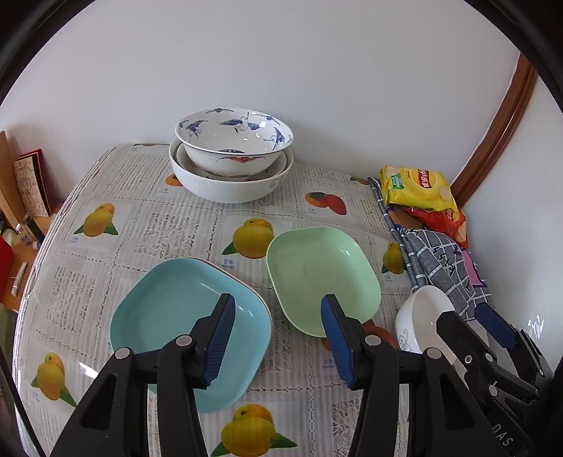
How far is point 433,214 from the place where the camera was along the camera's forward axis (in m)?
0.403

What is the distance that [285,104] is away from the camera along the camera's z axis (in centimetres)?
36.0

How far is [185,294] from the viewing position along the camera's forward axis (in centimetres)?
21.7

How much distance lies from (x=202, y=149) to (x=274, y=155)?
0.098 meters

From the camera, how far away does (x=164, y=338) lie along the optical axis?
18.4 cm

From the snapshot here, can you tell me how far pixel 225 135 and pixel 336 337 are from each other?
1.244ft

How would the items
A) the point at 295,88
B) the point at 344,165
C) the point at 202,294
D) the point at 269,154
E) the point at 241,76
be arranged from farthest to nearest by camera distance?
the point at 344,165 → the point at 295,88 → the point at 241,76 → the point at 269,154 → the point at 202,294

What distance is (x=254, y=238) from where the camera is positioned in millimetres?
291

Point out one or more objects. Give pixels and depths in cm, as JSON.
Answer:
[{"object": "green square plate", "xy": [324, 278], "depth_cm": 28.7}, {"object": "large white bowl", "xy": [229, 183], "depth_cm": 25.3}, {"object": "light blue square plate", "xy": [183, 316], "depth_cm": 20.4}, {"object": "blue-and-white patterned bowl", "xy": [234, 141], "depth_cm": 36.1}]

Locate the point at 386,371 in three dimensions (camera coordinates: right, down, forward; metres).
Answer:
(0.037, 0.044, 0.059)

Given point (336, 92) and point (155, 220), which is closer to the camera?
point (155, 220)

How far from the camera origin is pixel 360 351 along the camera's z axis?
0.237ft

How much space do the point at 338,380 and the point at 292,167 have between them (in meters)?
0.393

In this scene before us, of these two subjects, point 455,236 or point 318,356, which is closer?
point 318,356

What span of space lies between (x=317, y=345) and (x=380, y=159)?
0.454 m

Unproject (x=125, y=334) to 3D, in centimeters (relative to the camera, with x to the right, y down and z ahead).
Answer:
(-15.0, 8.8, 16.0)

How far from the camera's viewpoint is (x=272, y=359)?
0.211m

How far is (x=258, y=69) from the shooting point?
29.9 cm
